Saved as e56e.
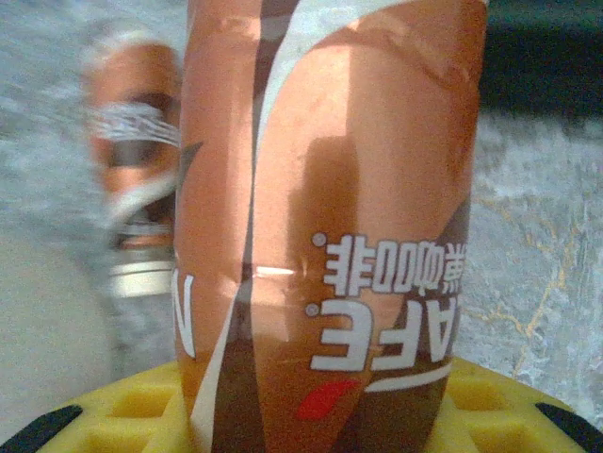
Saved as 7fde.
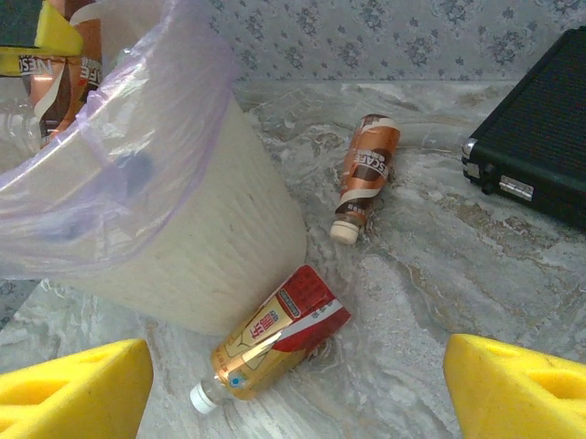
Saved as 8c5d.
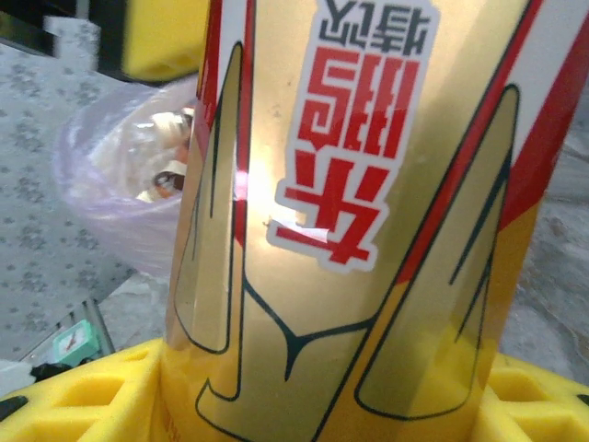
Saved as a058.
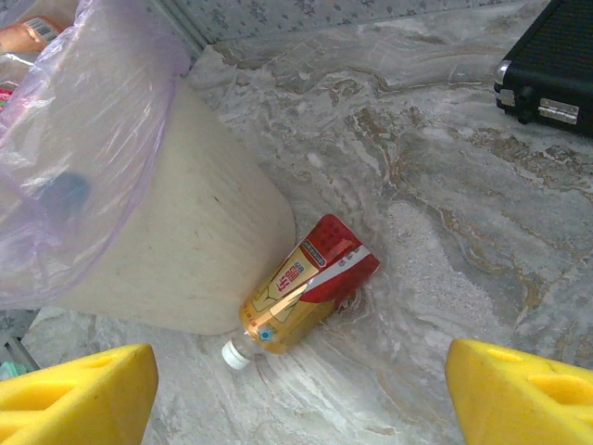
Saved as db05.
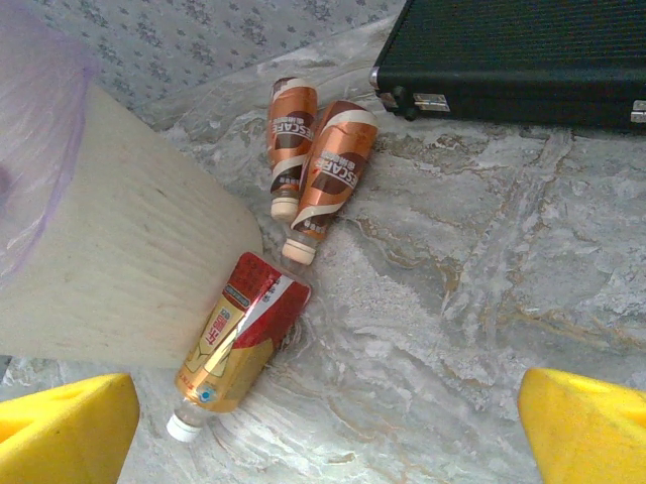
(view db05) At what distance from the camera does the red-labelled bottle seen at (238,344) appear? 13.6 inches
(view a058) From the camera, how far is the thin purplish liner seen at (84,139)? 8.0 inches
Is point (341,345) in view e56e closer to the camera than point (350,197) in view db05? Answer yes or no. yes
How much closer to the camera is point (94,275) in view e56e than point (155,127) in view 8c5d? 3.0 inches
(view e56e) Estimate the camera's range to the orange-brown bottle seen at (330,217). 2.2 inches
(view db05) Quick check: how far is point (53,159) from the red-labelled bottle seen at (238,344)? 7.8 inches
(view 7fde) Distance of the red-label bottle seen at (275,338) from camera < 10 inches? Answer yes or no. no
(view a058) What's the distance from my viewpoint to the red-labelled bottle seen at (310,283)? 13.2 inches
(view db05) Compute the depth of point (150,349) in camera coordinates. 14.5 inches
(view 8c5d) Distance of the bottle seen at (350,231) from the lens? 2.1 inches
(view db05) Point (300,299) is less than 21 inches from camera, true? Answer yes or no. yes
